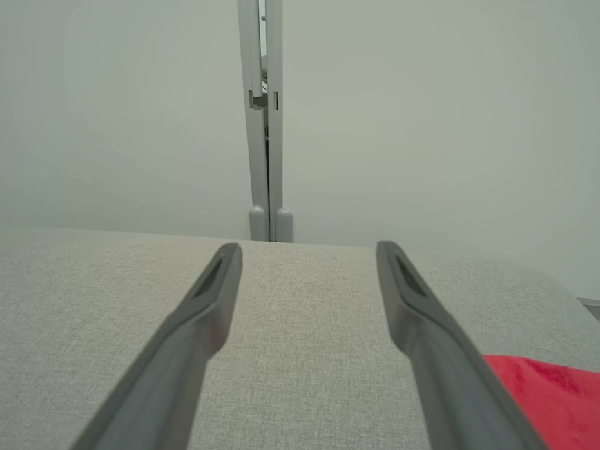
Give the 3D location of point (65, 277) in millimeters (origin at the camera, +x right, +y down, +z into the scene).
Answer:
(-274, 62, 390)

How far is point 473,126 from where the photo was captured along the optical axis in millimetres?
659

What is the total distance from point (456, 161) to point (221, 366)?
2.024 ft

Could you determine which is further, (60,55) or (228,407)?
(60,55)

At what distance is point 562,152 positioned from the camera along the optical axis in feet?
2.158

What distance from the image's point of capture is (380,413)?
26.6 centimetres

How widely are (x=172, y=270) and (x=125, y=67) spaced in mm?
498

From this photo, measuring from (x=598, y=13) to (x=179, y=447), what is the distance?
2.639ft

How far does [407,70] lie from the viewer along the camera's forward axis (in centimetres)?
62.5

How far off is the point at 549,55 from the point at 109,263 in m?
0.773

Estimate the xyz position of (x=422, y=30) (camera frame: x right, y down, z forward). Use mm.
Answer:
(216, -342, 590)

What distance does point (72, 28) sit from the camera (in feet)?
2.105

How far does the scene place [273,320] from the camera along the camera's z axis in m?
0.342

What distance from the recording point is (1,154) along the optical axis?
0.800 meters

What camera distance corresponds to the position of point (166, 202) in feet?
2.731

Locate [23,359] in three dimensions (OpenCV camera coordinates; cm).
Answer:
(-24.6, 12.0, 29.2)

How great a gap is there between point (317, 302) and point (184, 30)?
57.5 cm

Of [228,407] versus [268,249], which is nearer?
[228,407]

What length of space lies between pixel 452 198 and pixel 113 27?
770 millimetres

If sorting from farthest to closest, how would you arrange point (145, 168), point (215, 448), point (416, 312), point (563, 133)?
point (145, 168) → point (563, 133) → point (215, 448) → point (416, 312)

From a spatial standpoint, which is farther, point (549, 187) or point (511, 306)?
point (549, 187)

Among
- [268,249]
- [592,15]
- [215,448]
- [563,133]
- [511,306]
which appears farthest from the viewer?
[563,133]

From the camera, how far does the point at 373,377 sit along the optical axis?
293mm
